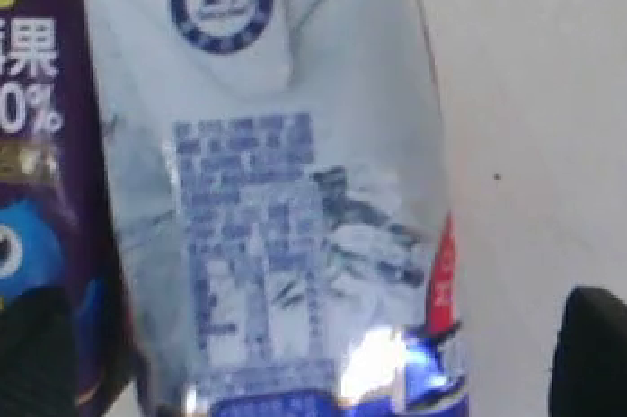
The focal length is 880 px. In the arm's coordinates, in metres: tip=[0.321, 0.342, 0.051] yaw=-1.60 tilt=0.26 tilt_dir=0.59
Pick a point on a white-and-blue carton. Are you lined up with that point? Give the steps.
White-and-blue carton: at (279, 261)
Spot straight below the gripper: (318, 339)
Error right in the image ≈ -0.006 m
Error up in the image ≈ 0.011 m
Image right, in the arm's axes = (cos(yaw), sin(yaw)) = (cos(-1.60), sin(-1.60)) = (-0.029, -1.000)
Image up, in the arm's axes = (-sin(yaw), cos(yaw)) = (1.000, -0.029)
Move = error right × image right + error up × image up = -0.006 × (-0.029, -1.000) + 0.011 × (1.000, -0.029) = (0.011, 0.006) m
Target = tip + move = (0.321, 0.342) + (0.011, 0.006) = (0.332, 0.348) m
Distance to move = √(0.011² + 0.006²) = 0.013 m
Lined up (within 0.02 m)? 0.013 < 0.02, so yes
